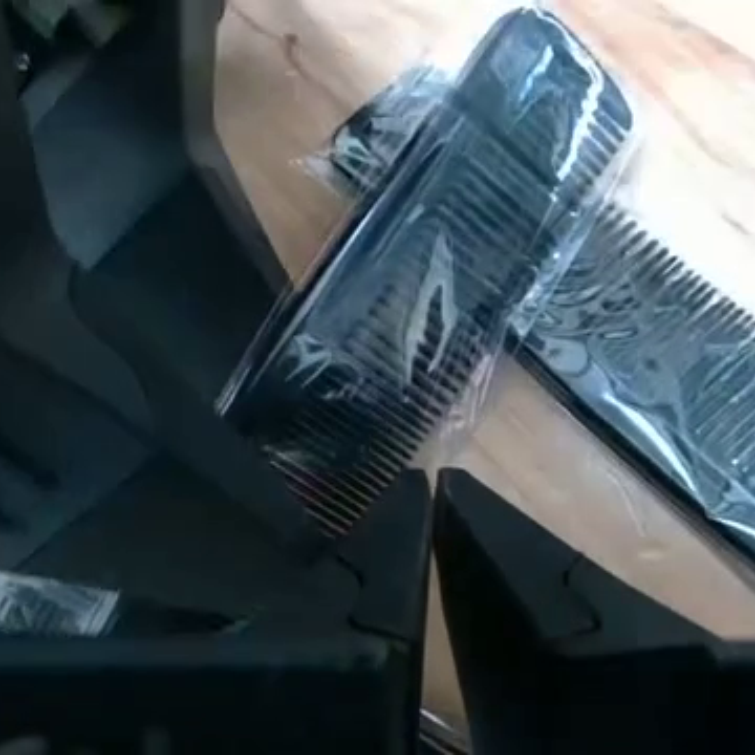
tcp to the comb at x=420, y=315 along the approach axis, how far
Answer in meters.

~0.024 m

